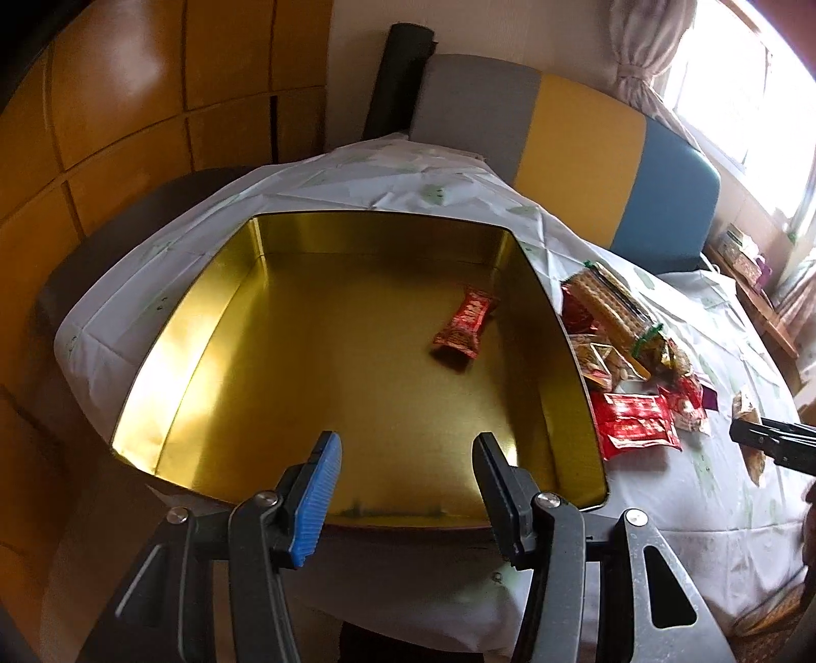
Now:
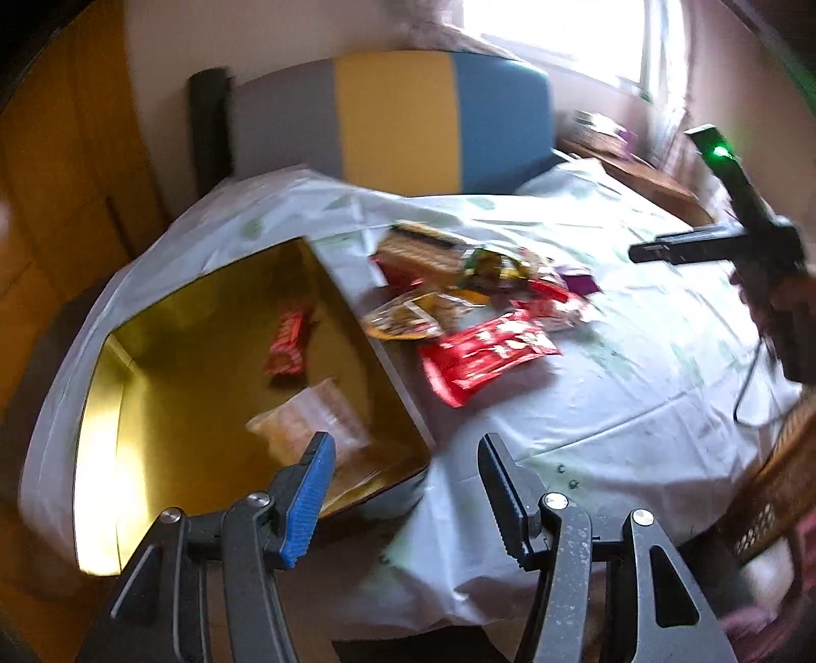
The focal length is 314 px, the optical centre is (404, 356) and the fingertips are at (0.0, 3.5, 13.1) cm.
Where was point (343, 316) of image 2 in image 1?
[527, 326]
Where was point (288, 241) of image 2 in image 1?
[492, 226]
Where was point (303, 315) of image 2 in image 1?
[489, 305]
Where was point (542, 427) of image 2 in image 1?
[647, 505]
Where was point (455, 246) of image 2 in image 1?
[640, 314]
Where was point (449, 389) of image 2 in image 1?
[602, 441]
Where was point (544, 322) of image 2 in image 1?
[676, 416]
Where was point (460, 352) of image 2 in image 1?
[617, 412]
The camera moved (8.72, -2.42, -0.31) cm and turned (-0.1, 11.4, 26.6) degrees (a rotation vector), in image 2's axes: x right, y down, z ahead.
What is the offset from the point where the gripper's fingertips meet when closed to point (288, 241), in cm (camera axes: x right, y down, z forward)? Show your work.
Match in image 1: (492, 226)
Lens distortion: too large to triangulate
Depth ≈ 30.4 cm
Right of the camera ≈ -12.4 cm
Down from the camera ≈ -12.3 cm
From the fingertips = (right, down, depth) - fingertips = (-12.4, -12.3, 30.4) - (0.0, 3.5, 13.1) = (-12.4, -15.8, 17.3) cm
If I closed now, would that point be between the fingertips? no
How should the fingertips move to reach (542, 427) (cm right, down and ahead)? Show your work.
Match in image 1: (647, 505)
Lens distortion: too large to triangulate
Depth ≈ 21.0 cm
Right of the camera ≈ 10.1 cm
Down from the camera ≈ 5.2 cm
From the fingertips = (right, down, depth) - fingertips = (10.1, 5.2, 21.0) - (0.0, 3.5, 13.1) = (10.1, 1.7, 7.9) cm
If I closed now, would that point be between the fingertips? no
